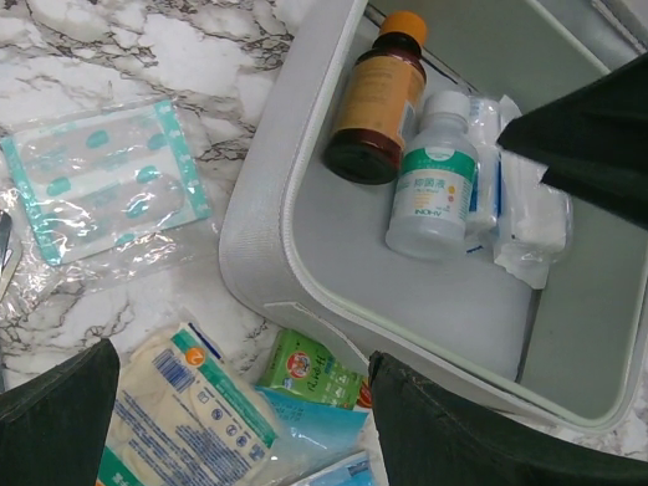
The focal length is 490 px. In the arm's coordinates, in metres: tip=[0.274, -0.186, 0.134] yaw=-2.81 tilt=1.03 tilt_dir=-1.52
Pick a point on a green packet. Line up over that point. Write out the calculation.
Green packet: pixel (302, 372)
Going straight down, the gripper lands at: (154, 360)
Gap right in the picture ≈ 0.080 m
Gap up in the picture ≈ -0.007 m
Picture right, in the arm's axes = (cos(yaw), sin(yaw)) = (cos(-2.81), sin(-2.81)) = (-0.946, -0.326)
Picture up, in the arm's axes = (-sin(yaw), cos(yaw)) = (0.326, -0.946)
Move = gap right × picture right + gap up × picture up = 0.080 × (-0.946, -0.326) + (-0.007) × (0.326, -0.946) = (-0.078, -0.019) m
Goal = tip + move = (0.274, -0.186) + (-0.078, -0.019) = (0.196, -0.205) m
Distance to move = √((-0.078)² + (-0.019)²) = 0.080 m
Lined up before moving (within 0.02 m)? 0.080 ≥ 0.02, so no
